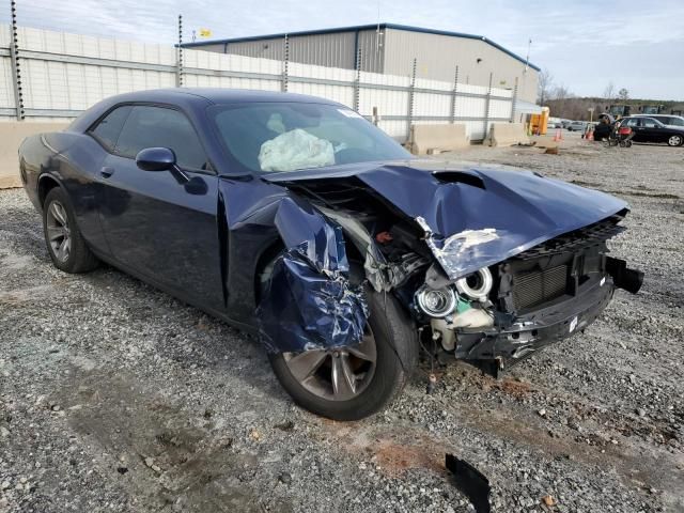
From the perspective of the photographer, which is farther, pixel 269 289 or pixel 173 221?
pixel 173 221

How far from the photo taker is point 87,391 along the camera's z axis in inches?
118

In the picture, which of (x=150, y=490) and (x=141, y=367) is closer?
(x=150, y=490)

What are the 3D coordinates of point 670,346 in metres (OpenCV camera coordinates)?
(2.20, 0.61, 3.71)

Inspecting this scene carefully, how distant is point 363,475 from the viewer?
239 centimetres

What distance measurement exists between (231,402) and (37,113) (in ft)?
29.8

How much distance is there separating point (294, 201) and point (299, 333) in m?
0.64

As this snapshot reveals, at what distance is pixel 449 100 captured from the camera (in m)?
23.2

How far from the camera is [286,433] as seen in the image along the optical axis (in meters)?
2.68

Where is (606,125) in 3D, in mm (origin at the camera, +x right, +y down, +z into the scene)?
(13835, -6847, 28969)

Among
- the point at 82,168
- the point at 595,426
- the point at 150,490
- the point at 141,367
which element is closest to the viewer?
the point at 150,490

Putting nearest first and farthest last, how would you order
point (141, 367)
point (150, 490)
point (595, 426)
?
point (150, 490) < point (595, 426) < point (141, 367)

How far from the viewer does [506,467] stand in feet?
8.05

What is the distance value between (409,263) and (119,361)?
1962 mm

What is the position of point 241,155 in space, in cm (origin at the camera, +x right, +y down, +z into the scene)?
(-60, -60, 326)

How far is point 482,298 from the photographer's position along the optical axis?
249 cm

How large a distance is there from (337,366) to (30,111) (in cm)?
942

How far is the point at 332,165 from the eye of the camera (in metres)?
3.45

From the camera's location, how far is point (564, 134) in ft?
138

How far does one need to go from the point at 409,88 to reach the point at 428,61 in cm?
1877

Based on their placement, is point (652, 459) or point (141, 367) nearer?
point (652, 459)

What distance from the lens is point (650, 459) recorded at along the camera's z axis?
8.30ft

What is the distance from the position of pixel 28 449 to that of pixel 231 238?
135 cm
